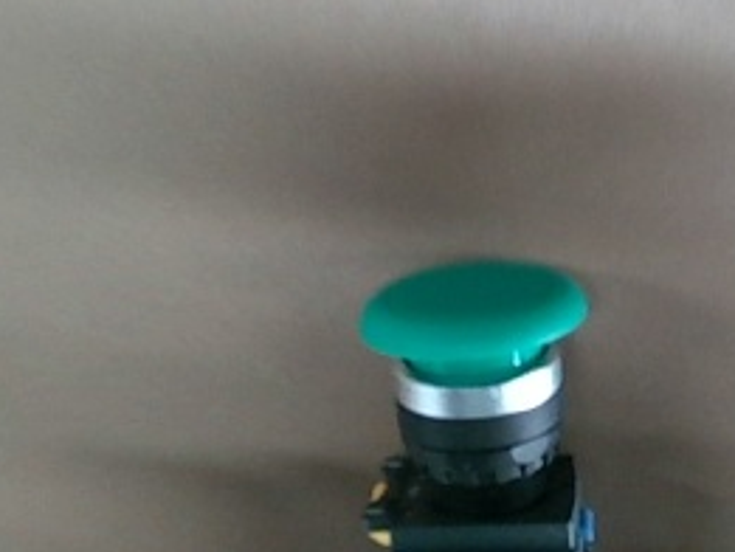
<question>Along the viewing direction, how far away is the spot at x=102, y=277?</question>
<answer>Approx. 8.6 inches.</answer>
<question>Find the distance between the spot at x=83, y=237 and the camera.</question>
<answer>Approx. 8.6 inches.</answer>
<question>Checking: how far is the green-capped button @ x=477, y=460 from my camera right now?</question>
<answer>Approx. 7.3 inches.</answer>
<question>How far back from the lens is the spot at x=384, y=125?</question>
<answer>Approx. 8.0 inches.</answer>
